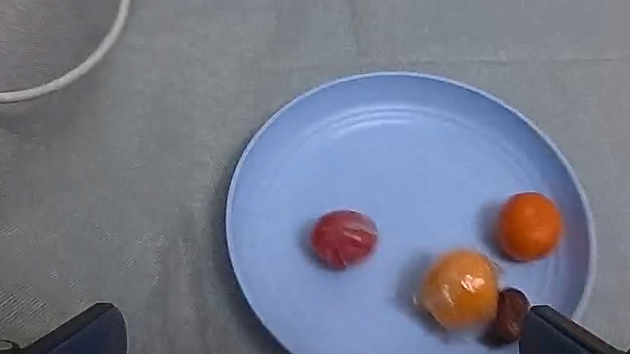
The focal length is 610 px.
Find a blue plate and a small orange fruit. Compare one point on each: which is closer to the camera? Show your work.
Blue plate: pixel (424, 154), depth ≈ 35.9 cm
Small orange fruit: pixel (528, 232), depth ≈ 31.4 cm
Compare the depths: 31.4 < 35.9
Answer: small orange fruit
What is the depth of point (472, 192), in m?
0.346
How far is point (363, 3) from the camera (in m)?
0.447
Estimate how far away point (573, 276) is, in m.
0.307
